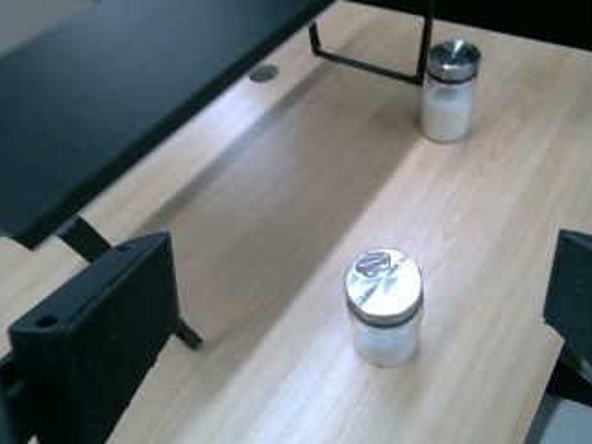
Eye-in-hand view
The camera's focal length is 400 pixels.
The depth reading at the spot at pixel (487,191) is 55.3 centimetres.
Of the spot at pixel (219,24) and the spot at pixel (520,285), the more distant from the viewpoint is the spot at pixel (520,285).
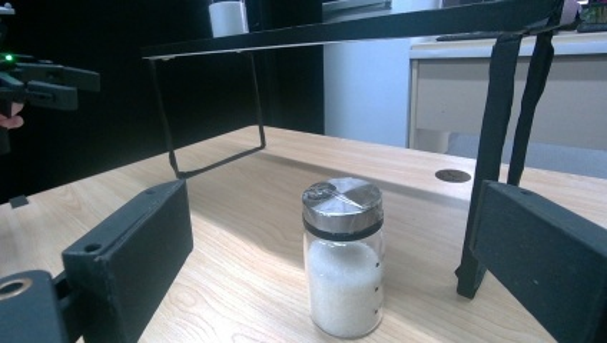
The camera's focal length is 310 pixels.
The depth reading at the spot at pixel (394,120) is 196.9 centimetres.
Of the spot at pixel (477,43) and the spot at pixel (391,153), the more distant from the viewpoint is the spot at pixel (477,43).
